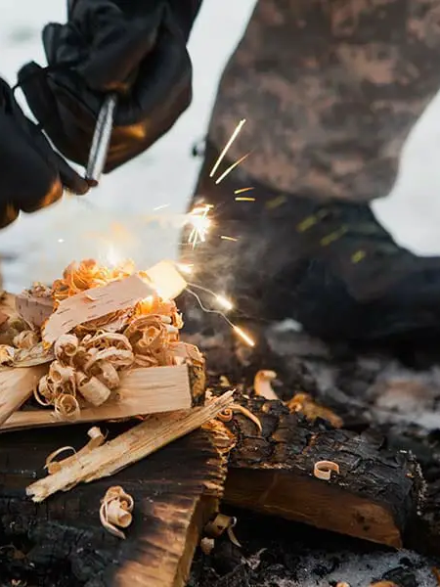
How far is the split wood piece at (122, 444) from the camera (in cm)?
85.4
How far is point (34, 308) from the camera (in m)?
0.90
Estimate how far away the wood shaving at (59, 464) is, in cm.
85.7
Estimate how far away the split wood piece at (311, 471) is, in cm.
88.2
